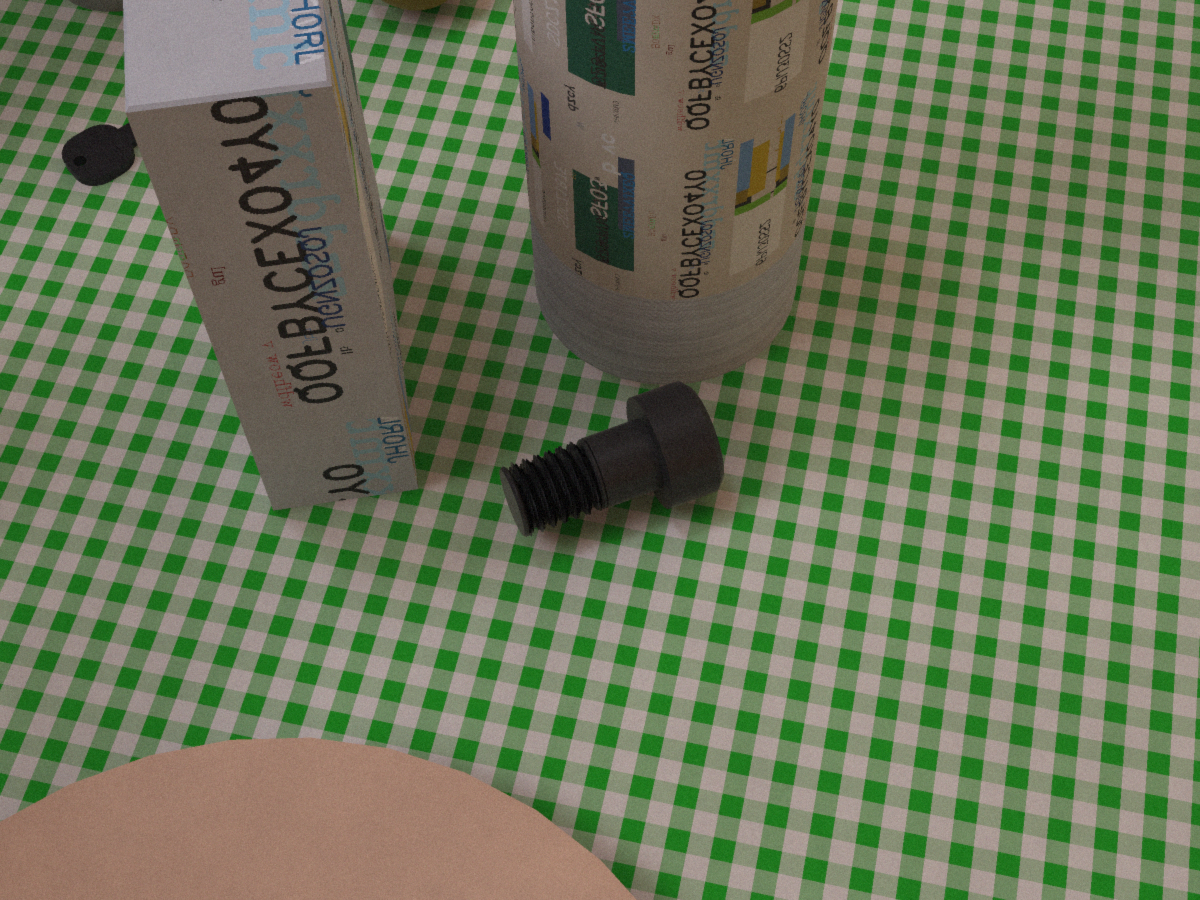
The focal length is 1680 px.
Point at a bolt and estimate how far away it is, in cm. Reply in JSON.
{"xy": [622, 463], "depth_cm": 42.8}
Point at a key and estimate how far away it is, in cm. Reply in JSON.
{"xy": [100, 154], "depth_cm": 51.1}
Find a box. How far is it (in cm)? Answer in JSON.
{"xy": [278, 232], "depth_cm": 35.3}
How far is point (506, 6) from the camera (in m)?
0.546
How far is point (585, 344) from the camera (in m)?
0.466
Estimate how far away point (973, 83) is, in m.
0.526
